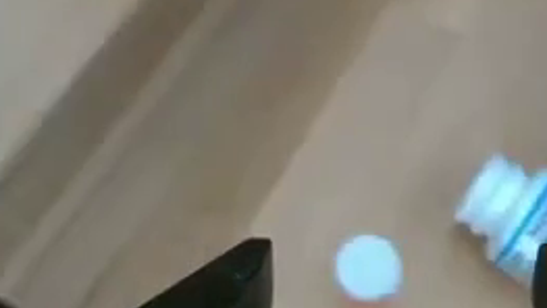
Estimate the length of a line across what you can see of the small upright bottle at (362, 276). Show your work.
Real size: about 2.8 cm
Edges: (333, 276), (402, 276)
Size in the image = 402 - 333 = 69 px
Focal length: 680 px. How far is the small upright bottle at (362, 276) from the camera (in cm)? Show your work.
Depth = focal length * real size / size in the image = 680 * 2.8 / 69 = 27.6 cm
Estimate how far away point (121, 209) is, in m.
0.343
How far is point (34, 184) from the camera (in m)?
0.347
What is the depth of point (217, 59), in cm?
38.0
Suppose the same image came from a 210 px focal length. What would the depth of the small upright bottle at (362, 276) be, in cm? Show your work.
Depth = focal length * real size / size in the image = 210 * 2.8 / 69 = 8.5 cm
